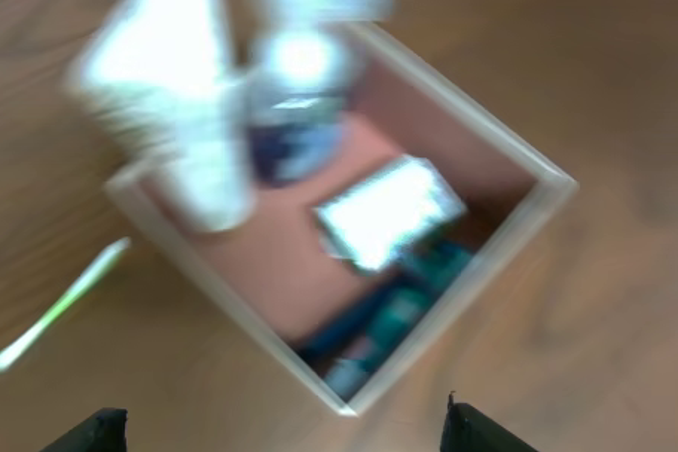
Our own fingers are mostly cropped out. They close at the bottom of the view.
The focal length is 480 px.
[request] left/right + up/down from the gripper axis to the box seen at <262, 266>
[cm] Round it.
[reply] Left by 1 cm, down by 9 cm
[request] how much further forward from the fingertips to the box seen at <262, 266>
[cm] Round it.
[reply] Roughly 25 cm
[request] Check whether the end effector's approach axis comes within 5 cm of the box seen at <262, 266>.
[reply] No
